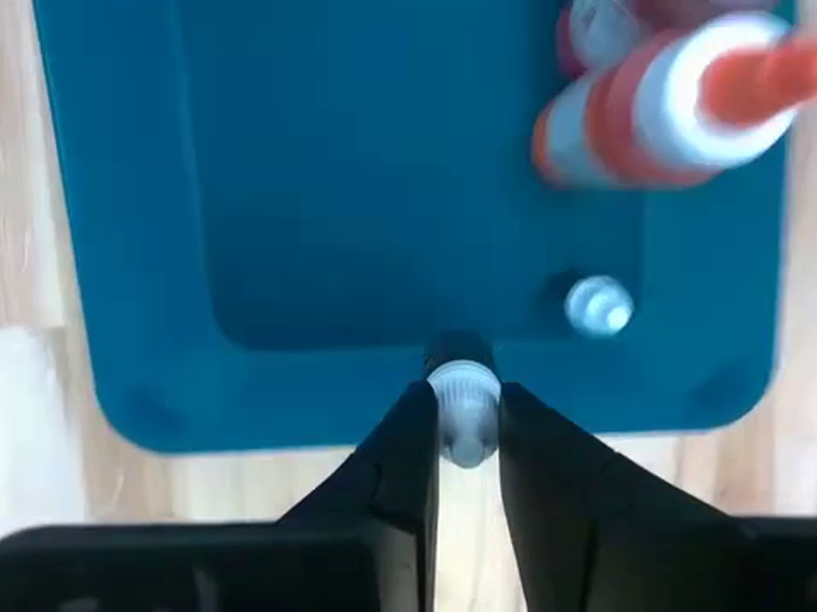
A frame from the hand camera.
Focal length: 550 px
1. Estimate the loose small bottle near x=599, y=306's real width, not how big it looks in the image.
2.1 cm
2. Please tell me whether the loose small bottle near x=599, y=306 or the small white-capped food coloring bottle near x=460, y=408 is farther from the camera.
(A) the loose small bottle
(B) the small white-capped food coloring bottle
A
